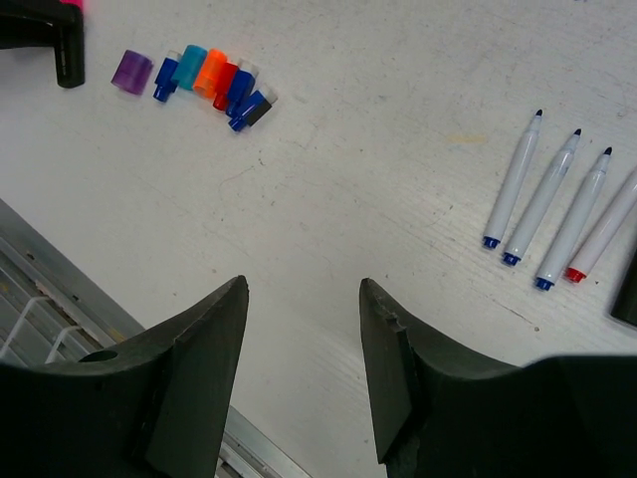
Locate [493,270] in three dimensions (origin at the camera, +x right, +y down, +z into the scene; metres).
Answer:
(0.103, 0.015, 0.231)

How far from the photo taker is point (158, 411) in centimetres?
6.9

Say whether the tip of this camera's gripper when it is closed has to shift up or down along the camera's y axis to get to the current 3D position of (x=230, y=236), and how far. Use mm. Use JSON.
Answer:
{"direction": "up", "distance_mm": 23}

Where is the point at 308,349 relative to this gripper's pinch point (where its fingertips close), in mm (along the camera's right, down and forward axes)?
(-1, 52, 109)

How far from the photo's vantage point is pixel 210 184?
0.297 m

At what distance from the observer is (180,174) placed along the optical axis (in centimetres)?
30.6

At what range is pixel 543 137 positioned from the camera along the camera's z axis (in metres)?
0.231

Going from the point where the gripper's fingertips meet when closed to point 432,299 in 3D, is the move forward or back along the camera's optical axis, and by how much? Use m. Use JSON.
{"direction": "forward", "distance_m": 0.090}

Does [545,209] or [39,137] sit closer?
[545,209]

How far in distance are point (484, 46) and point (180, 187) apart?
0.237m

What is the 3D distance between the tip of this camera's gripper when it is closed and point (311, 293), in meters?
0.114

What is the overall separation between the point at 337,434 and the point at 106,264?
0.738 ft

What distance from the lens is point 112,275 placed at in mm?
315

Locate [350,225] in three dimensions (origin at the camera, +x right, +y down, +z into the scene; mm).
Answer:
(21, -13, 260)

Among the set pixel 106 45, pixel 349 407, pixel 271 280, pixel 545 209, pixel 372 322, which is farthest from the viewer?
pixel 106 45

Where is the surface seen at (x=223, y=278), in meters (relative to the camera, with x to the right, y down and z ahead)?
(-0.069, 0.024, 0.284)

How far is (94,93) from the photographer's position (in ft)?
1.133

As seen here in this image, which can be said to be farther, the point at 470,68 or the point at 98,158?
the point at 98,158

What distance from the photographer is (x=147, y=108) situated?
0.324 m

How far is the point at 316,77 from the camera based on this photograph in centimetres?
28.2

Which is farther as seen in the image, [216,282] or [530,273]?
[216,282]

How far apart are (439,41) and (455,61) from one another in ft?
0.061

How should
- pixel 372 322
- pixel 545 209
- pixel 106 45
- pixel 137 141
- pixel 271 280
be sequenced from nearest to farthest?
pixel 372 322, pixel 545 209, pixel 271 280, pixel 137 141, pixel 106 45

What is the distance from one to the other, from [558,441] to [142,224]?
1.061 ft

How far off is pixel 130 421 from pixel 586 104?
0.897 feet

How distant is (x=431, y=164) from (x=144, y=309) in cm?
23.6

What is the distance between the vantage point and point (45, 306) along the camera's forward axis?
13.39 inches
